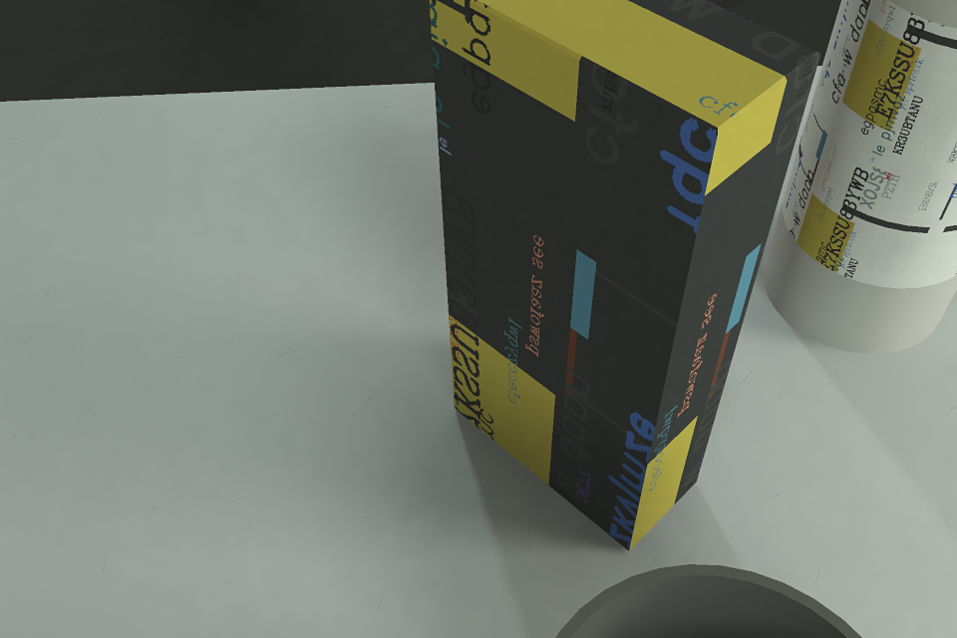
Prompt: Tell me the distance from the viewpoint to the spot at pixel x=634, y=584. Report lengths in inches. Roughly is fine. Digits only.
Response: 10

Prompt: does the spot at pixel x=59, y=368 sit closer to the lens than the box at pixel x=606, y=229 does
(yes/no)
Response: No.

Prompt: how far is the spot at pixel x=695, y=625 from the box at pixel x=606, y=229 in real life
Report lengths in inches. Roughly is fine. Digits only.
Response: 4

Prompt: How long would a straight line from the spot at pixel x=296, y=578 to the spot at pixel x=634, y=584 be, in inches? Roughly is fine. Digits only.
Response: 6

